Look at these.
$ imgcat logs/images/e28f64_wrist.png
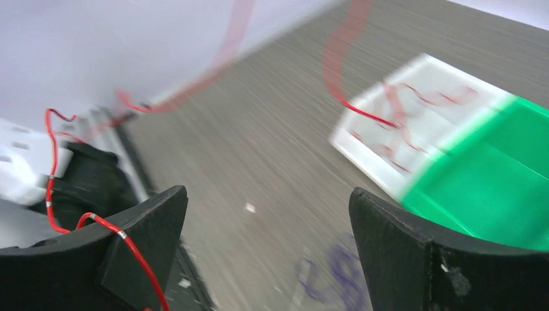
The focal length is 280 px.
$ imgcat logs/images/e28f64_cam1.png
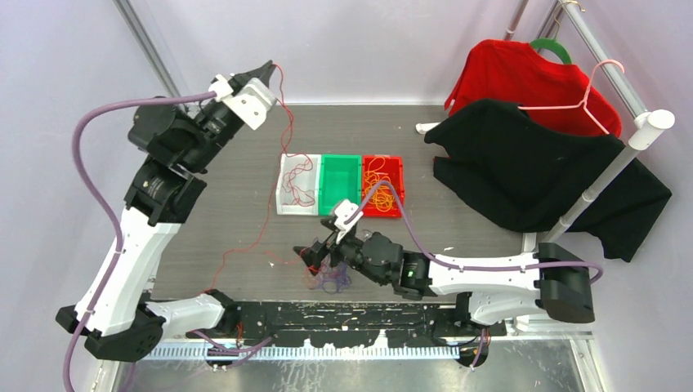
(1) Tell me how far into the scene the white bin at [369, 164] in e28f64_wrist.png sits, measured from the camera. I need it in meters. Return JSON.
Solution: {"value_m": 0.358}
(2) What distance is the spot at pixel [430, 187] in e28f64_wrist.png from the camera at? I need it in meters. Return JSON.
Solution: {"value_m": 0.337}
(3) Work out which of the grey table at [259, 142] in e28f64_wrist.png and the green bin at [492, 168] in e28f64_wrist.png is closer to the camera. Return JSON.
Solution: {"value": "green bin"}
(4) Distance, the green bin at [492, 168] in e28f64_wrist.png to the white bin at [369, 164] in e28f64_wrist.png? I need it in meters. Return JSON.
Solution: {"value_m": 0.163}
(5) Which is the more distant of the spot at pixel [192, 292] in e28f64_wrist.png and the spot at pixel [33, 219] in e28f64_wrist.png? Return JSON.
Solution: {"value": "spot at pixel [33, 219] in e28f64_wrist.png"}
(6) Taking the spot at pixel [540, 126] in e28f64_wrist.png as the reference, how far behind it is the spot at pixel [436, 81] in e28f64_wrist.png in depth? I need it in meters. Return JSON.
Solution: {"value_m": 0.080}
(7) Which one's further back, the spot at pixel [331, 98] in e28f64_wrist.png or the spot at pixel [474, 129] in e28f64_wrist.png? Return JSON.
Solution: {"value": "spot at pixel [331, 98] in e28f64_wrist.png"}
